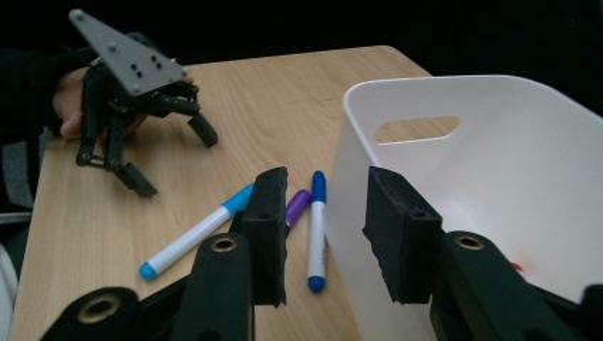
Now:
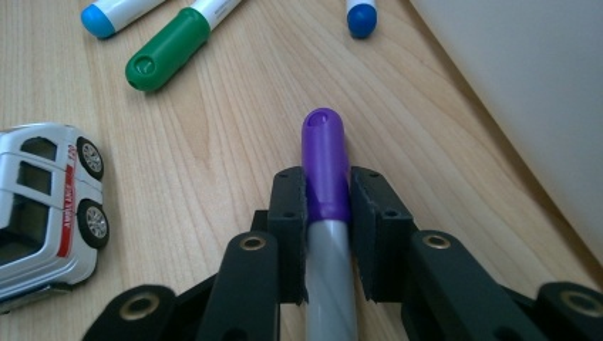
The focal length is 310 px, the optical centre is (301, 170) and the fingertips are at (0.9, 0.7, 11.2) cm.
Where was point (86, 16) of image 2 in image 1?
[141, 270]
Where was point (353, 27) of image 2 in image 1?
[311, 287]
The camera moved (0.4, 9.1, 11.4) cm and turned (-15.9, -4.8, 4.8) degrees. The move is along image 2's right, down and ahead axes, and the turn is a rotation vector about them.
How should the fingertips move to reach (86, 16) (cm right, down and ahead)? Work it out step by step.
Match in image 1: (141, 270)
Lens distortion: small
Without the rotation = (141, 270) rotated by (15.9, 4.8, -4.8) degrees = (184, 190)
Disparity in y = 190 - 16 = 174 px
Pixels from centre = 190 - 170 = 20 px
Depth = (focal length · move down - pixels from centre · move ahead) / disparity = (310 · 9.1 - 20 · 11.4) / 174 = (2821 - 228) / 174 = 2593 / 174 = 14.9 cm
Right of the camera = (x - centre x) · depth / focal length = (86 - 301) · 14.9 / 310 = -10.3 cm
Down from the camera = (y - centre y) · depth / focal length = (16 - 170) · 14.9 / 310 = -7.4 cm
From the fingertips = (right, down, depth) - fingertips = (-10.3, -7.4, 14.9) - (0.9, 0.7, 11.2) = (-11.2, -8.1, 3.7) cm
Would closing now pinch that exact spot? no
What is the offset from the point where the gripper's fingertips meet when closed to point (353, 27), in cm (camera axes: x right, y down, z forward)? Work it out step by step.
Match in image 1: (311, 287)
Lens distortion: small
Without the rotation = (311, 287) rotated by (15.9, 4.8, -4.8) degrees = (342, 194)
Disparity in y = 194 - 27 = 167 px
Pixels from centre = 194 - 170 = 24 px
Depth = (focal length · move down - pixels from centre · move ahead) / disparity = (310 · 9.1 - 24 · 11.4) / 167 = (2821 - 273.6) / 167 = 2547.4 / 167 = 15.3 cm
Right of the camera = (x - centre x) · depth / focal length = (353 - 301) · 15.3 / 310 = 2.6 cm
Down from the camera = (y - centre y) · depth / focal length = (27 - 170) · 15.3 / 310 = -7.1 cm
From the fingertips = (right, down, depth) - fingertips = (2.6, -7.1, 15.3) - (0.9, 0.7, 11.2) = (1.7, -7.8, 4.1) cm
Would closing now pinch that exact spot? no
